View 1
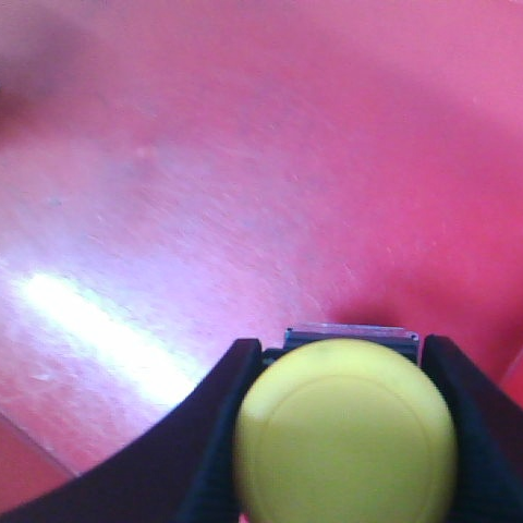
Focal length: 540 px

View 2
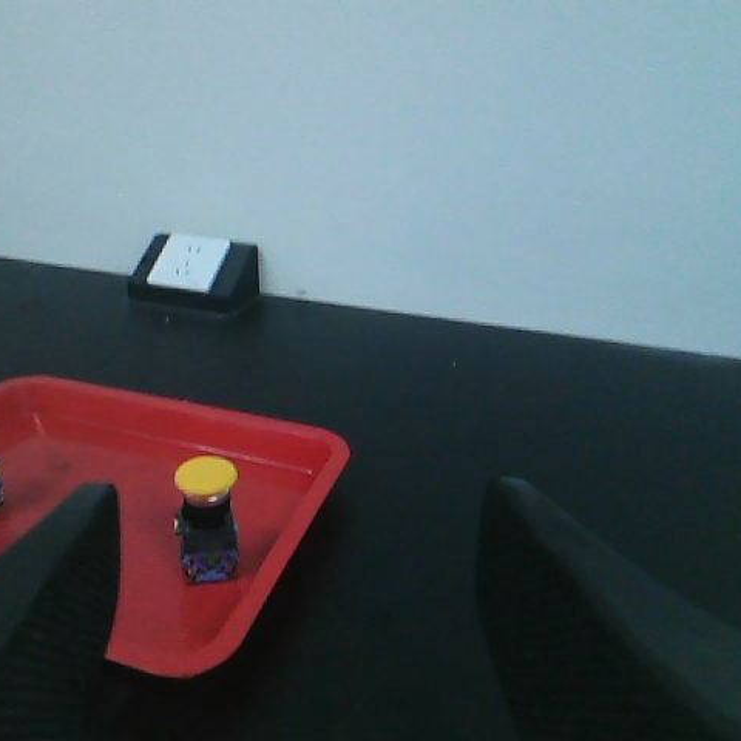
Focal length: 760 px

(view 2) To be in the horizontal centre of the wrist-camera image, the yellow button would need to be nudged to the right.
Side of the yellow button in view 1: right.
